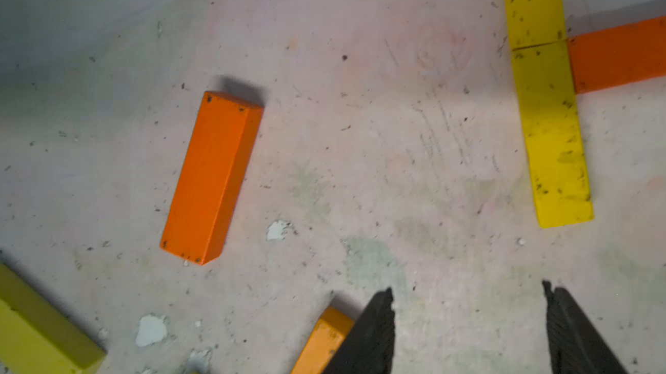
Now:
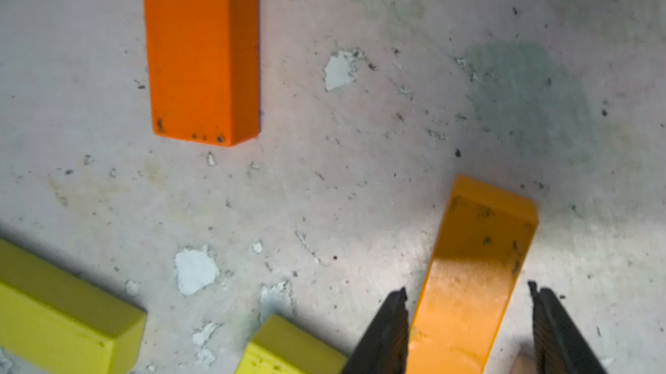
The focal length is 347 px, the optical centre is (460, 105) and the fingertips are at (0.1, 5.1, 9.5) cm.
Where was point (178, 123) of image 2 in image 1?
[175, 245]
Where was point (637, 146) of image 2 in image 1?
[428, 310]
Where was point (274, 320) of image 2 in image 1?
out of view
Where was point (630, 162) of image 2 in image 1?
[424, 319]
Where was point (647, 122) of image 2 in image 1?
[435, 299]
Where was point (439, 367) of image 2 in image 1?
out of view
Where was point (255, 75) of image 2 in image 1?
[228, 224]
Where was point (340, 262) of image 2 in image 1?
[247, 344]
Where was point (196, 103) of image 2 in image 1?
[190, 239]
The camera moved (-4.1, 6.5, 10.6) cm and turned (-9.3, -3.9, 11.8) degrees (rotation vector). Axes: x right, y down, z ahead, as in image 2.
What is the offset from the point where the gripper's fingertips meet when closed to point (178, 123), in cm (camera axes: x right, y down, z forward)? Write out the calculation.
In image 1: (175, 245)
Lens distortion: small, but non-square pixels can throw off triangulation
Depth ≈ 11.1 cm
Right of the camera = (x - centre x) · depth / focal length = (178 - 460) · 11.1 / 347 = -9.0 cm
Down from the camera = (y - centre y) · depth / focal length = (123 - 105) · 11.1 / 347 = 0.6 cm
Offset = (right, down, depth) - fingertips = (-9.0, 0.6, 11.1) - (0.1, 5.1, 9.5) = (-9.1, -4.5, 1.6) cm
If I closed now, would that point be between the fingertips? no
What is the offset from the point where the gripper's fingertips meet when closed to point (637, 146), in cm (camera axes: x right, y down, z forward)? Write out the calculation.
In image 1: (428, 310)
Lens distortion: small
Without the rotation = (428, 310) rotated by (9.3, 3.9, -11.8) degrees = (487, 240)
Parallax in x = 487 - 637 = -150 px
Pixels from centre = 487 - 460 = 27 px
Depth = (focal length · move right - pixels from centre · move ahead) / parallax = (347 · (-4.1) - 27 · 10.6) / (-150) = (-1422.7 - 286.2) / (-150) = -1708.9 / (-150) = 11.4 cm
Right of the camera = (x - centre x) · depth / focal length = (637 - 460) · 11.4 / 347 = 5.8 cm
Down from the camera = (y - centre y) · depth / focal length = (146 - 105) · 11.4 / 347 = 1.3 cm
Offset = (right, down, depth) - fingertips = (5.8, 1.3, 11.4) - (0.1, 5.1, 9.5) = (5.7, -3.8, 1.9) cm
If I closed now, would that point be between the fingertips? no
